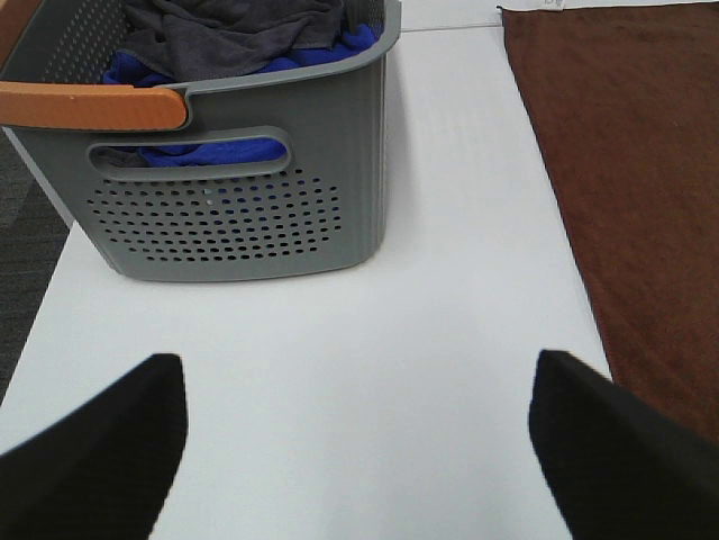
[INFO] the orange-topped handle located at 91,107 alignment move from the gripper's centerline: Left: 138 mm; up: 36 mm
[INFO] TCP to the orange-topped handle located at 91,107 along tool axis: 203 mm
